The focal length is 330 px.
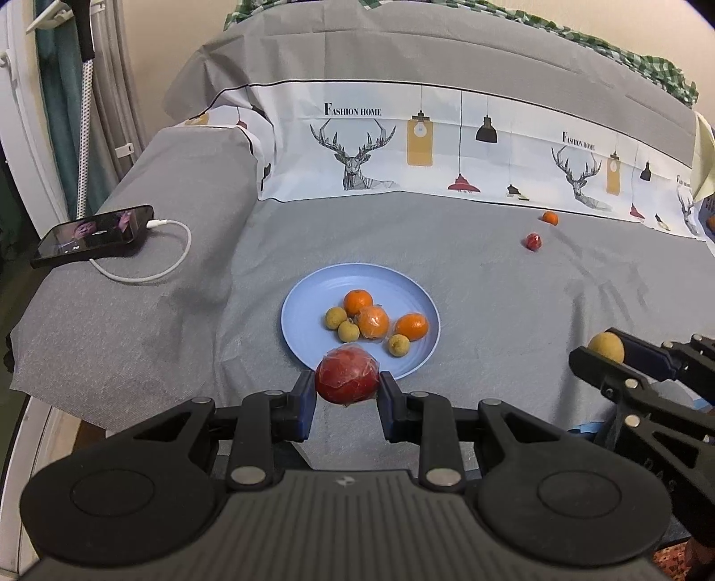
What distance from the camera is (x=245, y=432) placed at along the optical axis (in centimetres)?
7.7

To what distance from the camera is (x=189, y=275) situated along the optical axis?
315mm

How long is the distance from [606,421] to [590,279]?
0.295 metres

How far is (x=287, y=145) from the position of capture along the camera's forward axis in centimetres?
67.8

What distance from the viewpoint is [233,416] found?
0.094m

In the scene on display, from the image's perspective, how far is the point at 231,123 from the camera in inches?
22.13

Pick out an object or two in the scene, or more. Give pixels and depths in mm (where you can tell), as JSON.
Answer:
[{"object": "phone", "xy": [93, 235], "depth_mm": 275}, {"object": "white charging cable", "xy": [147, 279]}, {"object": "light blue plate", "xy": [309, 286], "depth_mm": 453}, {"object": "printed cloth band", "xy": [447, 148]}]

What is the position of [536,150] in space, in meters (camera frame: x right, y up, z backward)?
(0.480, 0.377, -0.691)

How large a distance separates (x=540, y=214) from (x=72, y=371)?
83.2cm

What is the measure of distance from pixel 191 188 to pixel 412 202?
1.417ft

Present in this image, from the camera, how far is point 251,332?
409 mm

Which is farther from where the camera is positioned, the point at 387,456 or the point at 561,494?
the point at 387,456

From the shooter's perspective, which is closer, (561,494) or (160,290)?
(561,494)

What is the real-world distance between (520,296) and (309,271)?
0.333 m

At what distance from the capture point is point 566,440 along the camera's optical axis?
0.065 metres

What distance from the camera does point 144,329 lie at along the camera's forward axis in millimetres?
245

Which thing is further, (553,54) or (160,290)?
(553,54)

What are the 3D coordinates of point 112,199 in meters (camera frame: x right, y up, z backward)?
(-0.312, 0.131, -0.344)
